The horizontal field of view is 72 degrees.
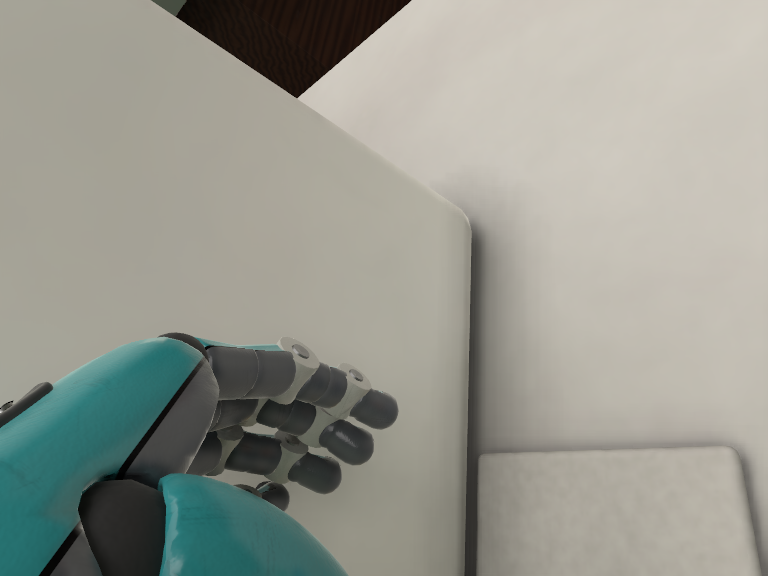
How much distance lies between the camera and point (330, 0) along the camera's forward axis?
1.27 meters

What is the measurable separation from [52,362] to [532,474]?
0.613 feet

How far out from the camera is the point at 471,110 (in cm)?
36.2

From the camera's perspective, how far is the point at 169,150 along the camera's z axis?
183mm

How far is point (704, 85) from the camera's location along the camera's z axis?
0.24 metres

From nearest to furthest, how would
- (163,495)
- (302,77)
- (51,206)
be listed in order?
(163,495) → (51,206) → (302,77)

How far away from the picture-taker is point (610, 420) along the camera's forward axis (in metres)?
0.22

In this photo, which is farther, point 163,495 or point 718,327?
point 718,327

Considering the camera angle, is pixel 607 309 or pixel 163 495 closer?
pixel 163 495

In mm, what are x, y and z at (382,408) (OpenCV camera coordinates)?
(0, 28, 124)

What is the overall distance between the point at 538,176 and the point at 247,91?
165mm

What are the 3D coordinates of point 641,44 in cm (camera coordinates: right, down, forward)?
(13.4, -12.7, 27.5)

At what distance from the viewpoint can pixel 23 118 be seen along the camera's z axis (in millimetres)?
153

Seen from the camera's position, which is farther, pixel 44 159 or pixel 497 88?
pixel 497 88

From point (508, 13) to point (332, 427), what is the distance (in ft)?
1.13

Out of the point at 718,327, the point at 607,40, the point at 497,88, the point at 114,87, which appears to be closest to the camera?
the point at 114,87

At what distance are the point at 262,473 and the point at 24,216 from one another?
9.8 centimetres

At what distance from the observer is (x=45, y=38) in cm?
16.3

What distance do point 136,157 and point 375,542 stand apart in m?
0.16

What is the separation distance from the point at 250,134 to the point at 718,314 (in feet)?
0.64

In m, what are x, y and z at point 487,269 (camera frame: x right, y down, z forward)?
(0.059, -0.011, 0.301)

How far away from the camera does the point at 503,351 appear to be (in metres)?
0.27

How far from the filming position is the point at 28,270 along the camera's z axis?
14.5 centimetres
